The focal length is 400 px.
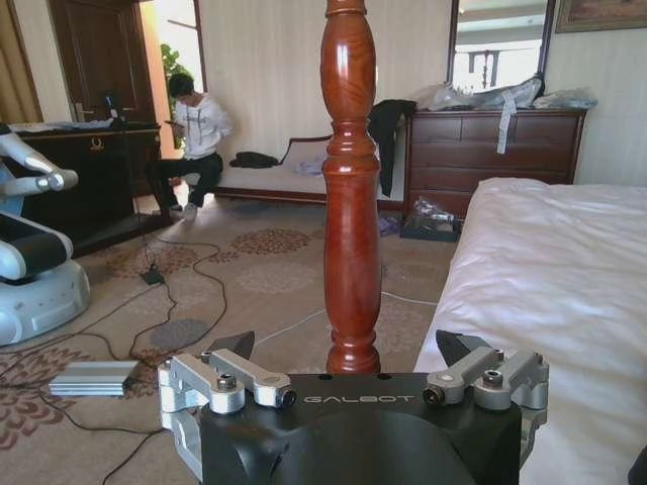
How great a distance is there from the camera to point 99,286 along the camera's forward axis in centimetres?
219.4

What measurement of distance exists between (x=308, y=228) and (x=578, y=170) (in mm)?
2170

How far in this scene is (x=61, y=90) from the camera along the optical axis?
3.78 m

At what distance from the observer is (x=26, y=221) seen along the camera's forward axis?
1757 millimetres

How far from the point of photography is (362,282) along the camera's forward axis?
0.64 m

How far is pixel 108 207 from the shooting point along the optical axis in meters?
3.03

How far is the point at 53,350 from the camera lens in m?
1.61

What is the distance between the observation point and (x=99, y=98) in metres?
3.94

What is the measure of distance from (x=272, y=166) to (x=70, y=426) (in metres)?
2.99

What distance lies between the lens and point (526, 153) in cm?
276.4

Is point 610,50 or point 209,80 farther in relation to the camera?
point 209,80

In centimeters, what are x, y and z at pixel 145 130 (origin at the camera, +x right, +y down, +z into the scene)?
(-135.8, -87.9, 297.8)

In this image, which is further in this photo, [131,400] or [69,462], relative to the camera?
[131,400]

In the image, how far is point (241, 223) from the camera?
338.2 cm

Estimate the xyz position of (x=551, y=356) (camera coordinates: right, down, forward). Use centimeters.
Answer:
(26.8, 12.9, 47.0)

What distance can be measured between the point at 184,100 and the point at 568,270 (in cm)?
327.7

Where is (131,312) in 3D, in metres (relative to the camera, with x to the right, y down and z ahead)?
(-0.936, 0.315, 1.914)

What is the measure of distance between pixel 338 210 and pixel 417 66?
314.3 centimetres

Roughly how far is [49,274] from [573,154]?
123.15 inches

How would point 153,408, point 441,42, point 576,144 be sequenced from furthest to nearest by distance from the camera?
point 441,42 → point 576,144 → point 153,408

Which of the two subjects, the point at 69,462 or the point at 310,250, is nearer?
the point at 69,462

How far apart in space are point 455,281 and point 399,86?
10.007 feet

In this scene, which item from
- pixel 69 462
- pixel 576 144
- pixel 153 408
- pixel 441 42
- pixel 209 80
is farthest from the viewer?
pixel 209 80
